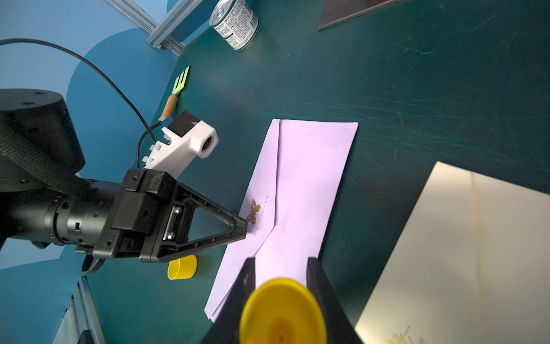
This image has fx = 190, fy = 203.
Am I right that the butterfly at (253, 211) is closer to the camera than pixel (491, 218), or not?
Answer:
No.
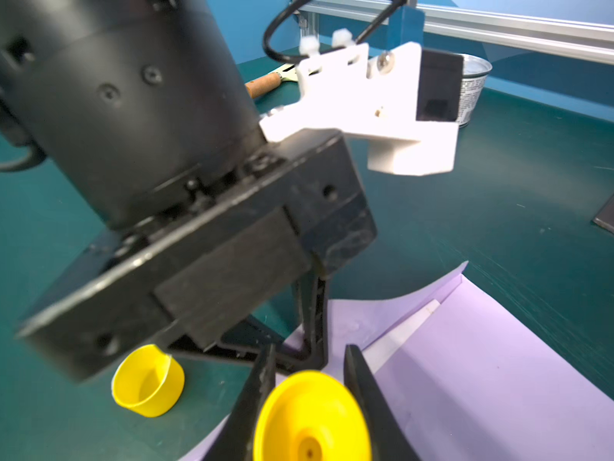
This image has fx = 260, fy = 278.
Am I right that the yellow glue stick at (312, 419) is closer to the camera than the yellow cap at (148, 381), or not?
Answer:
Yes.
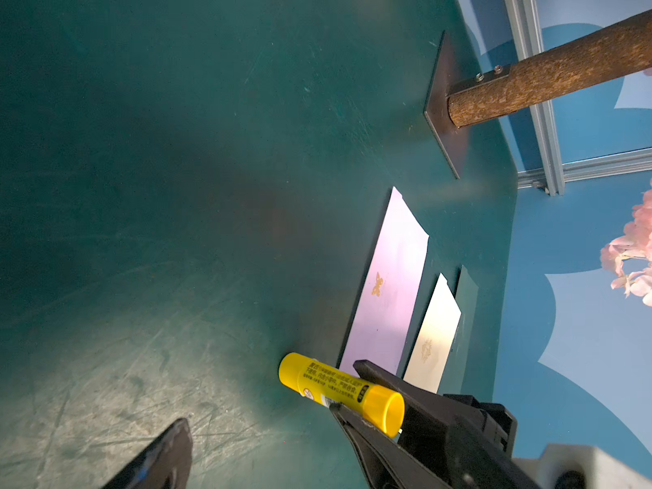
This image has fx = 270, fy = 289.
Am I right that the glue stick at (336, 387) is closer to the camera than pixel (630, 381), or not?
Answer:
Yes.
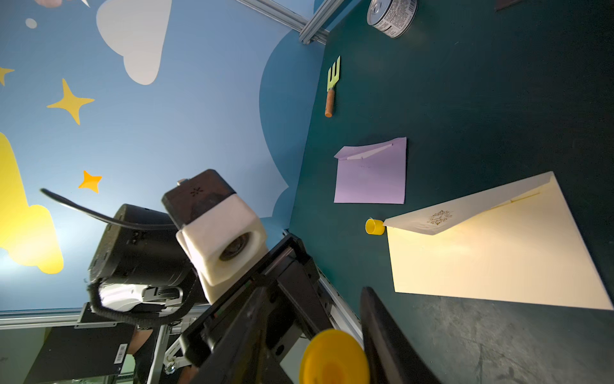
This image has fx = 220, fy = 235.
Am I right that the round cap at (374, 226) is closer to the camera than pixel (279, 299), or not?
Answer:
No.
